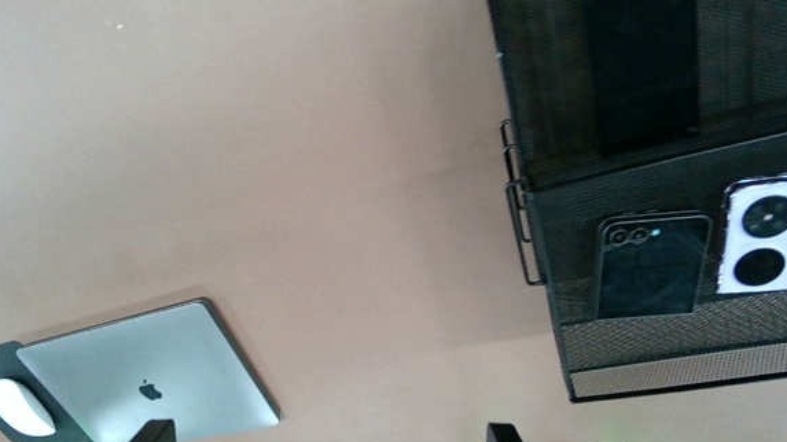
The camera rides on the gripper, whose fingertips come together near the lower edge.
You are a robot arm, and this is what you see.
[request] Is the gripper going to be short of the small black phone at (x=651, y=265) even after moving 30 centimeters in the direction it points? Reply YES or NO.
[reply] NO
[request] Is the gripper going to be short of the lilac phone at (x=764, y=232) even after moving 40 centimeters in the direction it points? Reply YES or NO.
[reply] NO
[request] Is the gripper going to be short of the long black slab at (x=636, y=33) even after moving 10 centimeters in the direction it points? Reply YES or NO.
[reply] YES
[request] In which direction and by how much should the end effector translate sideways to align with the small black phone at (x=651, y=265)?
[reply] Right: 210 millimeters
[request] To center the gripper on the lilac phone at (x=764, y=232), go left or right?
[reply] Right
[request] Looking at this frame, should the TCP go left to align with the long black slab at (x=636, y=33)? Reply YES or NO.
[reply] NO
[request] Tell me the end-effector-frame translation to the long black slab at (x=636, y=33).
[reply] Right: 203 millimeters, then up: 184 millimeters, then forward: 235 millimeters
